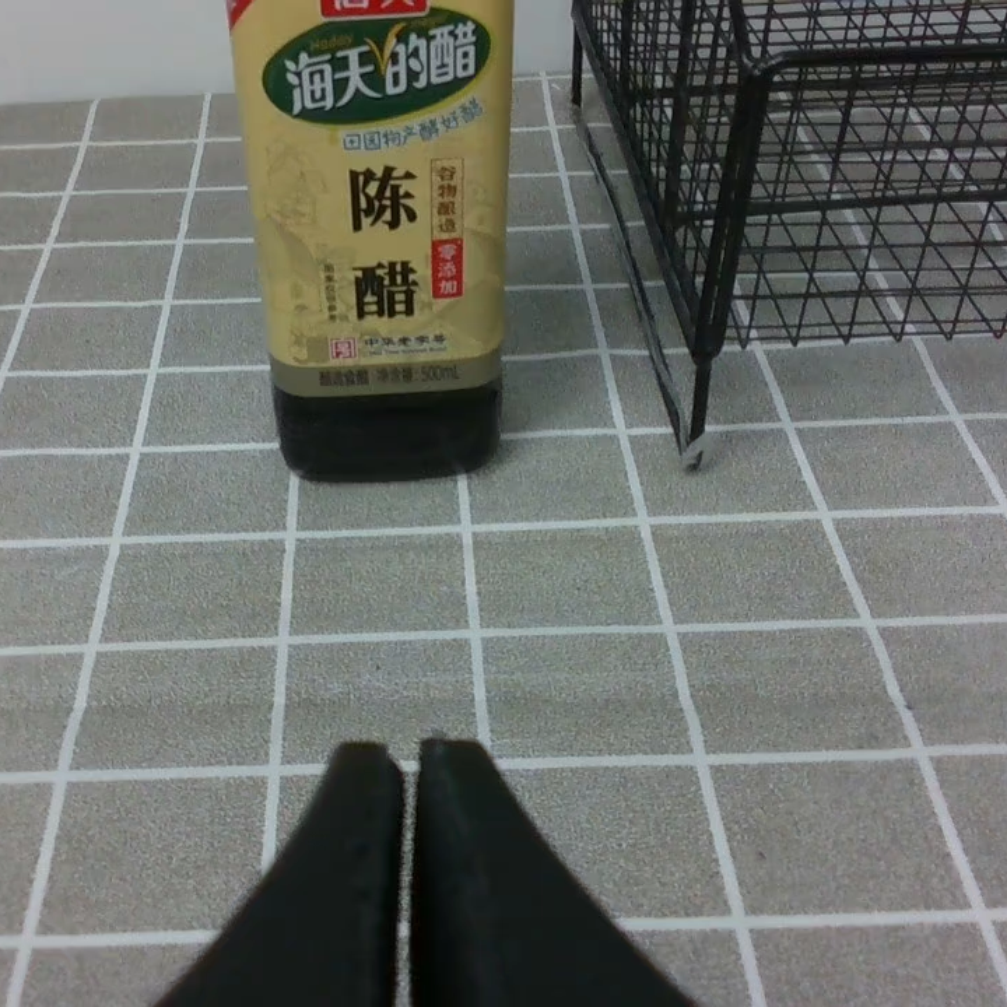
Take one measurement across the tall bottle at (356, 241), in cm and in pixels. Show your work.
Actual span: about 6.1 cm
Endpoints: (256, 241), (504, 241)
Apparent span = 504 - 256 = 248 px
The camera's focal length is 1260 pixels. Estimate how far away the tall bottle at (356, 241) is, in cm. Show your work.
Depth = focal length * actual span / apparent span = 1260 * 6.1 / 248 = 31.0 cm
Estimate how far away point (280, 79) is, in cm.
27.8
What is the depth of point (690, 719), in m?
0.297
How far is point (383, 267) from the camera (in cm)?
31.0
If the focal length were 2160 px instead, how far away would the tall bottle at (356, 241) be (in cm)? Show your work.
Depth = focal length * actual span / apparent span = 2160 * 6.1 / 248 = 53.1 cm
